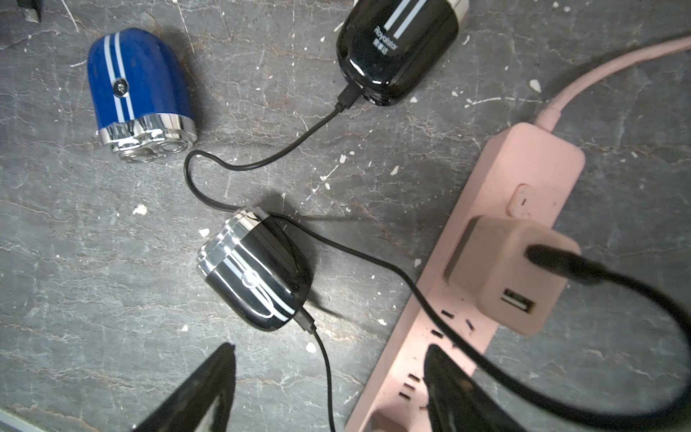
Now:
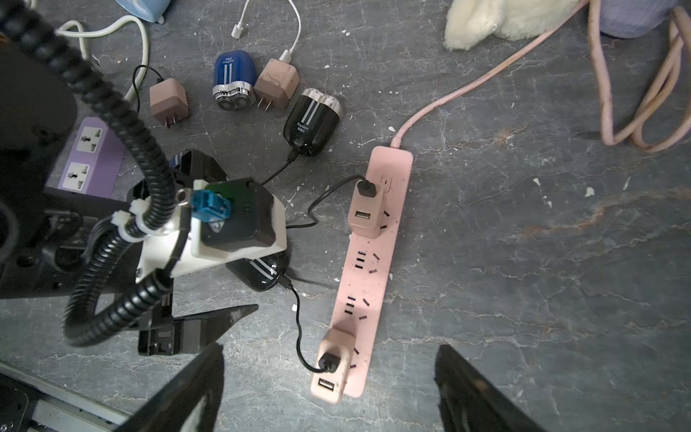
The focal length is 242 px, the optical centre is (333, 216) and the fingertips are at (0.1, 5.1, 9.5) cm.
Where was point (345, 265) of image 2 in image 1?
[410, 317]
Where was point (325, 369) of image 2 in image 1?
out of view
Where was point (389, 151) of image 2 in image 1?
[548, 142]
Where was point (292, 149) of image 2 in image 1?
[348, 85]
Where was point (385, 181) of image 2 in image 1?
[524, 201]
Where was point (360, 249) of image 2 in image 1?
[446, 307]
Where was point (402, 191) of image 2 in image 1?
[546, 224]
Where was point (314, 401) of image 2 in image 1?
out of view
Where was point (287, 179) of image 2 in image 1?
[325, 138]
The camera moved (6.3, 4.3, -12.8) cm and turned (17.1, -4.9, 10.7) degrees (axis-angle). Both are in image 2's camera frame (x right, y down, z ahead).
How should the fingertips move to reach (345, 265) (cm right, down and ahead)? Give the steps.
Match in image 1: (410, 317)
Lens distortion: small
With the camera's turn undone = (410, 317) rotated by (-17.1, 4.9, -10.7) degrees = (481, 400)
Parallax in x = 481 - 345 = 136 px
Pixels from centre = 481 - 333 = 148 px
Depth = (focal length × move right - pixels from centre × move ahead) / parallax = (242 × 6.3 - 148 × (-12.8)) / 136 = (1524.6 - (-1894.4)) / 136 = 3419 / 136 = 25.1 cm
Right of the camera ≈ 1.3 cm
Down from the camera ≈ 4.8 cm
Offset = (right, down, depth) - fingertips = (1.3, 4.8, 25.1) - (0.1, 5.1, 9.5) = (1.2, -0.3, 15.6) cm
Between the fingers? no
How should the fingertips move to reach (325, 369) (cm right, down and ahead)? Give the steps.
Match in image 1: out of view, so can't triangulate
Depth by eye ≈ 18.8 cm
Right of the camera ≈ -0.6 cm
Down from the camera ≈ 11.1 cm
Offset = (right, down, depth) - fingertips = (-0.6, 11.1, 18.8) - (0.1, 5.1, 9.5) = (-0.7, 6.0, 9.3) cm
Between the fingers? no
